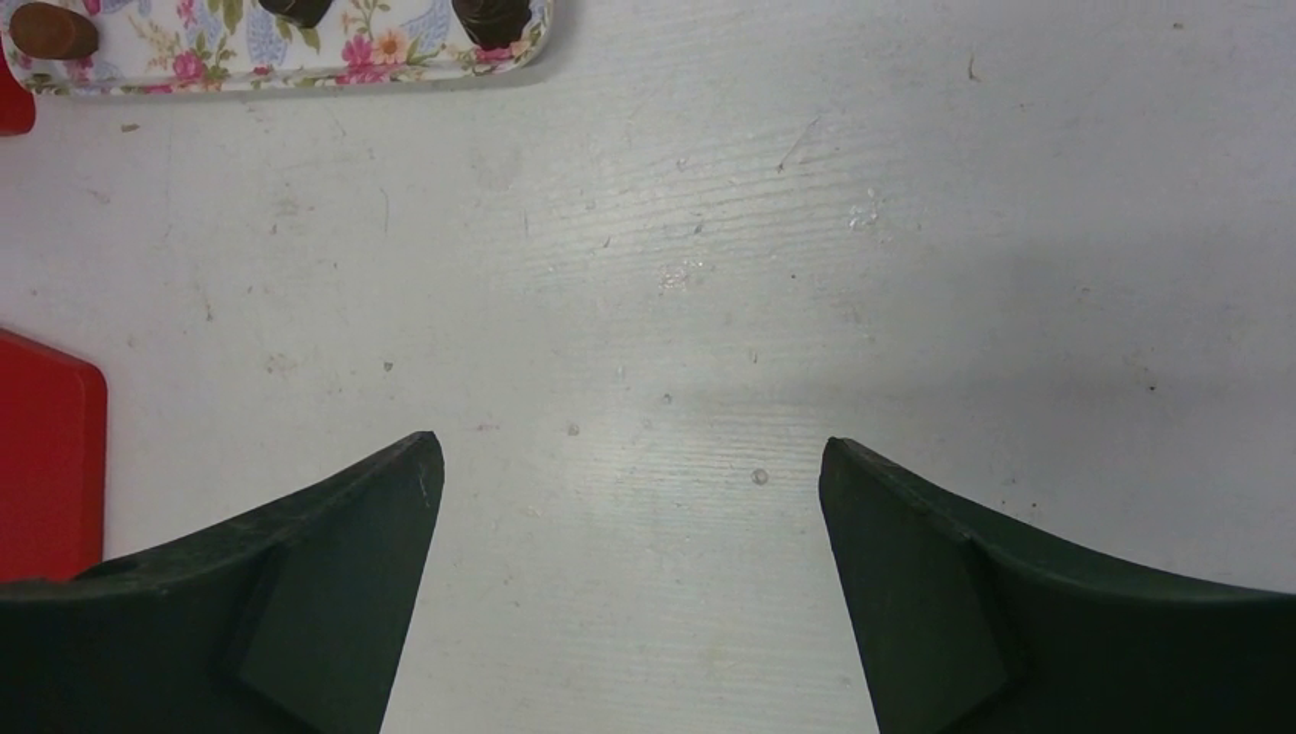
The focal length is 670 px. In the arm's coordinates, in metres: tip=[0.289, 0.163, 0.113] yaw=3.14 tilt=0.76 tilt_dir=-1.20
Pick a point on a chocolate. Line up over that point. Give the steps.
Chocolate: pixel (55, 34)
Going straight down, the gripper lands at: (727, 367)
Gap right in the picture ≈ -0.315 m
Gap up in the picture ≈ 0.142 m
Picture right, in the arm's axes = (cos(yaw), sin(yaw)) = (cos(3.14), sin(3.14)) = (-1.000, 0.002)
Picture up, in the arm's axes = (-sin(yaw), cos(yaw)) = (-0.002, -1.000)
Move = gap right · picture right + gap up · picture up = -0.315 · (-1.000, 0.002) + 0.142 · (-0.002, -1.000) = (0.315, -0.143) m
Target = tip + move = (0.289, 0.163) + (0.315, -0.143) = (0.604, 0.020) m
Length of the move = √(0.315² + (-0.143)²) = 0.346 m
Lined up before the move (within 0.02 m)? 0.346 ≥ 0.02, so no
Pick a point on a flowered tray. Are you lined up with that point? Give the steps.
Flowered tray: pixel (178, 45)
Going straight down, the gripper lands at: (727, 367)
Gap right in the picture ≈ -0.260 m
Gap up in the picture ≈ 0.138 m
Picture right, in the arm's axes = (cos(yaw), sin(yaw)) = (cos(3.14), sin(3.14)) = (-1.000, 0.002)
Picture up, in the arm's axes = (-sin(yaw), cos(yaw)) = (-0.002, -1.000)
Move = gap right · picture right + gap up · picture up = -0.260 · (-1.000, 0.002) + 0.138 · (-0.002, -1.000) = (0.260, -0.139) m
Target = tip + move = (0.289, 0.163) + (0.260, -0.139) = (0.549, 0.024) m
Length of the move = √(0.260² + (-0.139)²) = 0.295 m
Lined up (within 0.02 m)? 0.295 ≥ 0.02, so no
